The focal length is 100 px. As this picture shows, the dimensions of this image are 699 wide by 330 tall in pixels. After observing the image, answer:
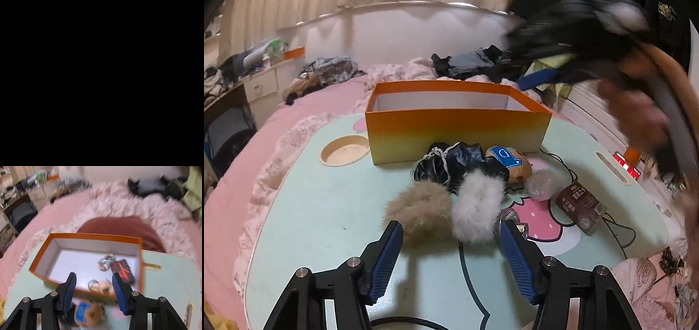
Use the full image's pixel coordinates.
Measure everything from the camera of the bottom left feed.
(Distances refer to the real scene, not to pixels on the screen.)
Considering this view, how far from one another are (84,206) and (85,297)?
773 mm

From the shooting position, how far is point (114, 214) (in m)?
0.517

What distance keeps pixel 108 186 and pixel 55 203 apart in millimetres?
668

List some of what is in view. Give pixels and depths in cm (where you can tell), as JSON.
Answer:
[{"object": "beaded bracelet", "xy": [106, 262]}, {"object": "red-and-black packet", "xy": [123, 269], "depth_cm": 19.9}]

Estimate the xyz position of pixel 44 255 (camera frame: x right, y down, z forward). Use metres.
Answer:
(-0.154, 0.019, 0.233)

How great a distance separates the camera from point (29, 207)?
4.153 ft

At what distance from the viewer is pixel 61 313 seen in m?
0.056

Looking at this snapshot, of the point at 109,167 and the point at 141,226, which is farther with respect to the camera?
the point at 109,167

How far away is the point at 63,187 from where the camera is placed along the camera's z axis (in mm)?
1069

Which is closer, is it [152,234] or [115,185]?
[152,234]

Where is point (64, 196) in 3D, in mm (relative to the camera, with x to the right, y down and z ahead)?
(-481, -706, 1134)

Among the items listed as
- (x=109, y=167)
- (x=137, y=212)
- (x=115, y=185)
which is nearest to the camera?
(x=137, y=212)

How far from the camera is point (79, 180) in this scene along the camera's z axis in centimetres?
105.8

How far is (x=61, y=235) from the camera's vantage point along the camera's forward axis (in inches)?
9.70

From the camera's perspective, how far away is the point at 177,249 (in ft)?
1.304

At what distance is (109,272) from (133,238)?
97 millimetres

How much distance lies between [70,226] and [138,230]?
0.357 m

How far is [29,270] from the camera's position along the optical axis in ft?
0.591
